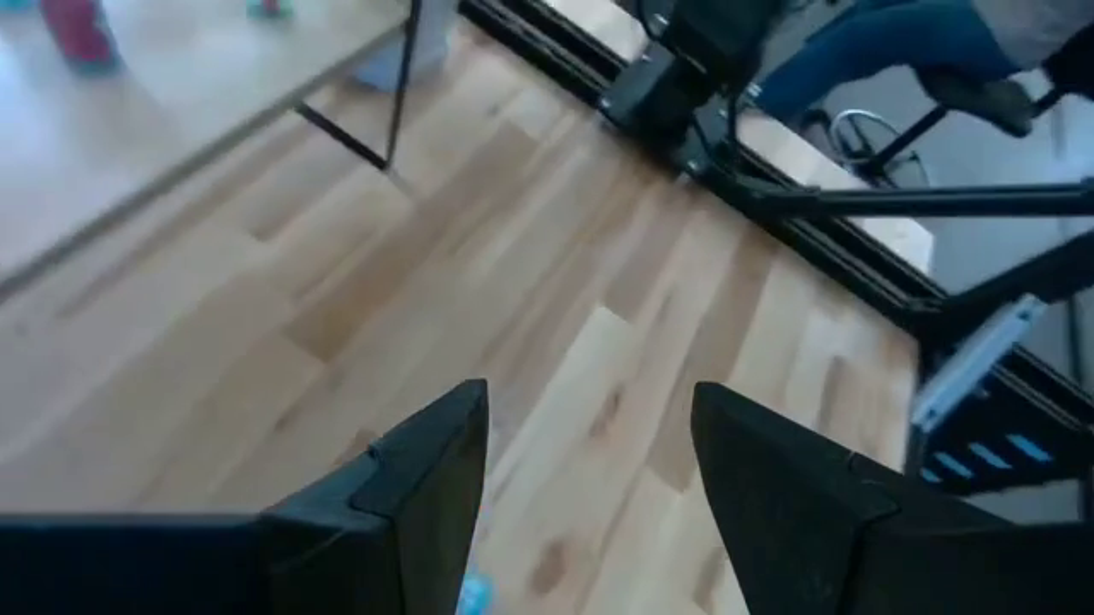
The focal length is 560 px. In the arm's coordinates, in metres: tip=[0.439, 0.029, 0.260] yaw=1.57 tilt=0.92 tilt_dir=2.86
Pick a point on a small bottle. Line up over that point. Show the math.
Small bottle: at (86, 48)
Where the gripper would land: (415, 556)
Gap right in the picture ≈ -0.184 m
Gap up in the picture ≈ 0.180 m
Picture right, in the arm's axes = (cos(yaw), sin(yaw)) = (cos(1.57), sin(1.57)) = (0.001, 1.000)
Picture up, in the arm's axes = (-sin(yaw), cos(yaw)) = (-1.000, 0.001)
Move = gap right × picture right + gap up × picture up = -0.184 × (0.001, 1.000) + 0.180 × (-1.000, 0.001) = (-0.180, -0.184) m
New position = tip + move = (0.439, 0.029) + (-0.180, -0.184) = (0.259, -0.155) m
Length of the move = √((-0.180)² + (-0.184)²) = 0.257 m
Lined up before the move (within 0.02 m)? 0.257 ≥ 0.02, so no
